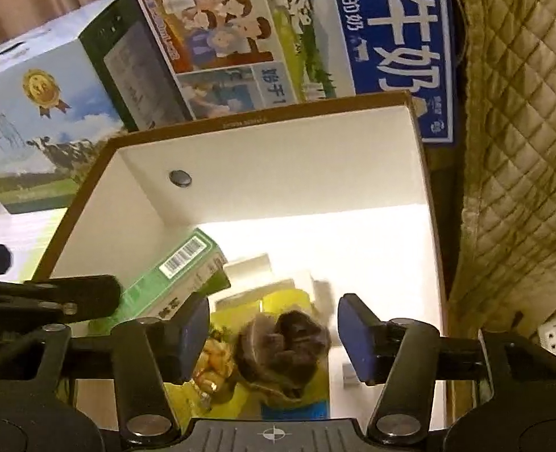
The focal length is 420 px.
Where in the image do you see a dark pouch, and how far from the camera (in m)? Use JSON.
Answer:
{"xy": [283, 347], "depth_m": 0.233}

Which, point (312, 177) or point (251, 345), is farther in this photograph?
point (312, 177)

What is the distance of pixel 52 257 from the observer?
26.7 cm

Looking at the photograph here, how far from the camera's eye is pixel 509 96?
382 millimetres

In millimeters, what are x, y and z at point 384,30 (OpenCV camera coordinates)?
(88, -158, 314)

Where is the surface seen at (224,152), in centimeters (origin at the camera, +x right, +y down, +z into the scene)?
(-4.2, -5.8, 33.1)

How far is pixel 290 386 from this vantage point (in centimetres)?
23.2

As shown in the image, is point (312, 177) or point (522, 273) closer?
point (312, 177)

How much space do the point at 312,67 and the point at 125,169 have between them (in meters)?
0.189

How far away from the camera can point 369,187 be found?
0.341 meters

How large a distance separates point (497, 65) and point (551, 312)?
400 millimetres

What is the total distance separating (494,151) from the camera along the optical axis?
42.2cm

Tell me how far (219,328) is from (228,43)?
0.250 meters

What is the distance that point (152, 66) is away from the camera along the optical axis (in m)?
0.433

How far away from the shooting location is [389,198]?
0.346 metres

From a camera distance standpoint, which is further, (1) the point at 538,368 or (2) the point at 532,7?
(2) the point at 532,7

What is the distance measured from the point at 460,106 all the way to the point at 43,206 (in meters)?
0.512

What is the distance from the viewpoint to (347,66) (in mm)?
350
